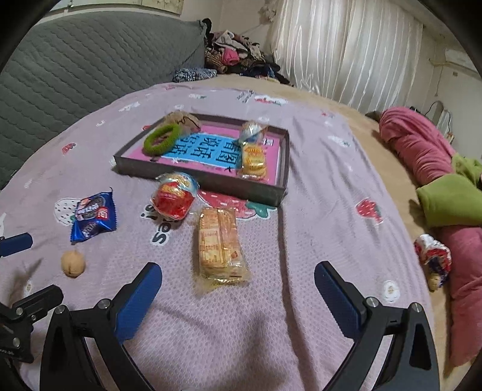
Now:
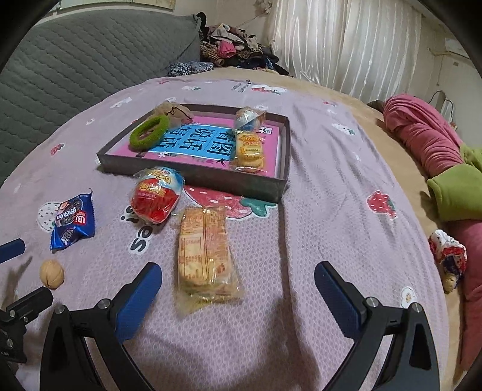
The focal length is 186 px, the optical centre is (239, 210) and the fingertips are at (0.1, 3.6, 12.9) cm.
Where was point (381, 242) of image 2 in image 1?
[367, 242]
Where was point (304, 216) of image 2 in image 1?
[299, 218]
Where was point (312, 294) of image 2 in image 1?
[305, 280]
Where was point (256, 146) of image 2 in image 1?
[259, 157]
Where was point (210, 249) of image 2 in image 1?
[225, 240]
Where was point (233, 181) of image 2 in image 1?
[239, 187]
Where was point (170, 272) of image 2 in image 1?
[189, 260]
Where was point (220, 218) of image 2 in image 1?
[231, 217]
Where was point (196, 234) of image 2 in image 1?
[213, 229]
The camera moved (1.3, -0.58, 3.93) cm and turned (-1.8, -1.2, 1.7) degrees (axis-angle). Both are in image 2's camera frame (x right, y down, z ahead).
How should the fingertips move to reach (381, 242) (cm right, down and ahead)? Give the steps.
Match in image 1: (367, 242)
Lens distortion: too large to triangulate
Depth ≈ 18.2 cm
Right of the camera ≈ 18.1 cm
Down from the camera ≈ 4.1 cm
From the fingertips = (right, down, depth) - fingertips = (18.1, 4.1, 18.2) - (0.1, 3.6, 12.9) = (18.0, 0.5, 5.3) cm
If I closed now, would that point be between the fingertips? no
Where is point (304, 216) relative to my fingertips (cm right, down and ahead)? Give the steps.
Match in image 1: (299, 218)
Lens distortion: small
Without the rotation = (299, 218) rotated by (1.8, 1.2, -1.7) degrees = (303, 210)
Disparity in y = 210 - 216 = -6 px, too small to triangulate
Depth ≈ 20.4 cm
Right of the camera ≈ 7.5 cm
Down from the camera ≈ 0.7 cm
From the fingertips = (right, down, depth) - fingertips = (7.5, 0.7, 20.4) - (0.1, 3.6, 12.9) = (7.4, -2.9, 7.5) cm
If I closed now, would that point be between the fingertips? no
